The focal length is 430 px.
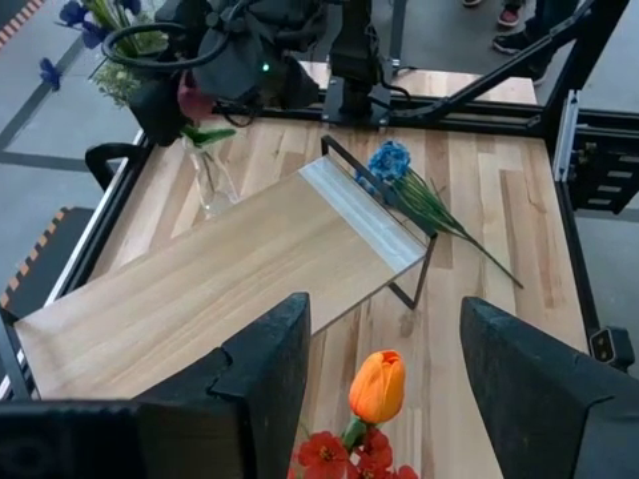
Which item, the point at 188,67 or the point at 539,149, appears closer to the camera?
the point at 188,67

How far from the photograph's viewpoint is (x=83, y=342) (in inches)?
17.60

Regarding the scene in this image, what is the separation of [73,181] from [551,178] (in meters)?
1.893

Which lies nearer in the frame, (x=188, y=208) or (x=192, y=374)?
(x=192, y=374)

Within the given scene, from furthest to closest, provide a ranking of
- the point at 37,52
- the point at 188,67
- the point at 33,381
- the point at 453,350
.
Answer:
the point at 37,52 > the point at 453,350 > the point at 33,381 > the point at 188,67

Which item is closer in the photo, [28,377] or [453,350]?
[28,377]

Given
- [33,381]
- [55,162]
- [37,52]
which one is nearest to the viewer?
[33,381]

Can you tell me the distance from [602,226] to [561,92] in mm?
1269

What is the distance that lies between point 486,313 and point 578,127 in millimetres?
852

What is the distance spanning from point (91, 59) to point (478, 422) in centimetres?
267.9

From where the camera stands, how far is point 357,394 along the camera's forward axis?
261mm

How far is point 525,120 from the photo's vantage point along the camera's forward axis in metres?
0.795

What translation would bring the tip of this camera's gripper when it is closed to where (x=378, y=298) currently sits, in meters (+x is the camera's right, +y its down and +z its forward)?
(0.068, 0.066, 0.513)

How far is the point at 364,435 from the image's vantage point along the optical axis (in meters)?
0.290

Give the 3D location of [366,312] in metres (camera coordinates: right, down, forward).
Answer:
(0.068, 0.103, 0.610)

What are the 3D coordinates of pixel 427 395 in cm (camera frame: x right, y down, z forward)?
(13.9, 20.0, 53.9)

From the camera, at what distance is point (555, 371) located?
65mm

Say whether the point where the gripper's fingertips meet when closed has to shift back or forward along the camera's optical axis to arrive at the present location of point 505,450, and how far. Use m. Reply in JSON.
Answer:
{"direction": "back", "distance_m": 0.028}

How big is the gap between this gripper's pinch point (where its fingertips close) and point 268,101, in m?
0.370

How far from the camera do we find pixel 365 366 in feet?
0.879

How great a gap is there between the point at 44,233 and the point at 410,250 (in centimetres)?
174.2

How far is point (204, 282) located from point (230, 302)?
40 mm

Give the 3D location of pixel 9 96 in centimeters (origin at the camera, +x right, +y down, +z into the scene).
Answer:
(-153.8, -71.4, 226.0)

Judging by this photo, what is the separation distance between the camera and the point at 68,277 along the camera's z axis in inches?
25.43

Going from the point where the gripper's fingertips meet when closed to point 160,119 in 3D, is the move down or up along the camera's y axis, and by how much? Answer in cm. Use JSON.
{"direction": "up", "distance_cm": 14.1}

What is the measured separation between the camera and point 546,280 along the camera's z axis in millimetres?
621

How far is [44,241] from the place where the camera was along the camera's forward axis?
5.641 ft
